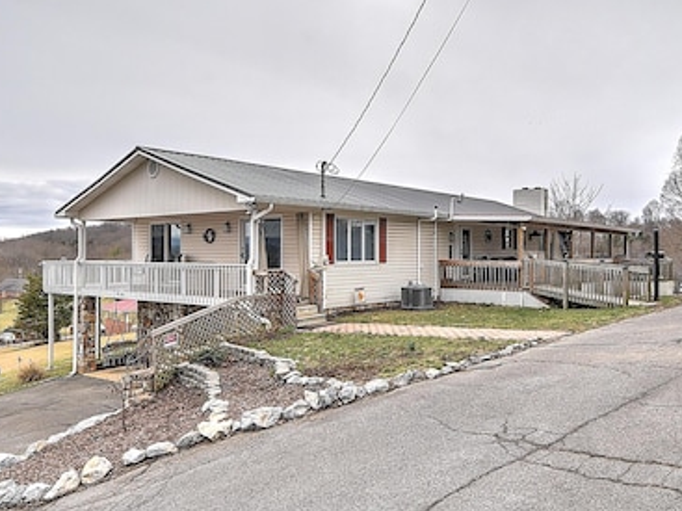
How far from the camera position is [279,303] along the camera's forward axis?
13746 millimetres

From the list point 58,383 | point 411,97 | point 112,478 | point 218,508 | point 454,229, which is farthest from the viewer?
point 454,229

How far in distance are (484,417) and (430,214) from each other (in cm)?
1261

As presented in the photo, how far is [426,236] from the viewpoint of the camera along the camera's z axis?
18.3m

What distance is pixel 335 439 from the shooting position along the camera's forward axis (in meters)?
5.54

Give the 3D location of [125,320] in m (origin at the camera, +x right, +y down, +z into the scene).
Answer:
(-7.02, 2.14, 19.82)

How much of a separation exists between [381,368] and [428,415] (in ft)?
7.95

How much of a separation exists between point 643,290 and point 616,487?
15338mm

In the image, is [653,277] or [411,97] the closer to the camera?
[411,97]

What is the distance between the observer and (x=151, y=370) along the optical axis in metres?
9.74

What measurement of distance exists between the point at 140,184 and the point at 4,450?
982 centimetres

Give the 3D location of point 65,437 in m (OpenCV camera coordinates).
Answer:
(-3.64, 2.46, 8.19)

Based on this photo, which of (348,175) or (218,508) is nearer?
(218,508)

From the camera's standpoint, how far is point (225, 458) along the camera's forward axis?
5.60 meters

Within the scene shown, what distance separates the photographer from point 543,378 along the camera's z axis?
6.83 metres

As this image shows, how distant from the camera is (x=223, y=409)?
7.33 metres

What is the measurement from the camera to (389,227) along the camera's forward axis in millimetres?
17091

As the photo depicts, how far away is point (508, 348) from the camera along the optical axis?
8937 millimetres

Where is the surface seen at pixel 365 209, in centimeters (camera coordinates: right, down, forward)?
(76, -131, 1549)

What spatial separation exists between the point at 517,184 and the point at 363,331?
28575 mm

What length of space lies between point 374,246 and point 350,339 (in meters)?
5.83

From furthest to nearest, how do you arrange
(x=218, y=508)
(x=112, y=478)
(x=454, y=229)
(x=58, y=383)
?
(x=454, y=229), (x=58, y=383), (x=112, y=478), (x=218, y=508)

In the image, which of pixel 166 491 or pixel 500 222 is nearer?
pixel 166 491
